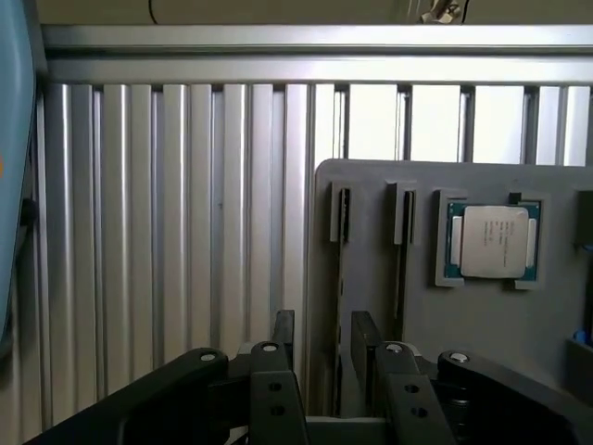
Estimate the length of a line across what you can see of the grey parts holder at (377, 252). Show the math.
True span ≈ 17.3 cm
Opposite edges: (310, 286), (585, 294)
Span in pixels = √((585 - 310)² + (294 - 286)²) = 275 px
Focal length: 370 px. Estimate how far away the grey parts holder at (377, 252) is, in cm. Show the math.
Depth = focal length × true span / span in pixels = 370 × 17.3 / 275 = 23.3 cm
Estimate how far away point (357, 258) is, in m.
0.232
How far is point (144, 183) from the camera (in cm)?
24.5
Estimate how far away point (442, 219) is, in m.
0.218
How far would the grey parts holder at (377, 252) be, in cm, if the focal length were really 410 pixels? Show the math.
Depth = focal length × true span / span in pixels = 410 × 17.3 / 275 = 25.8 cm
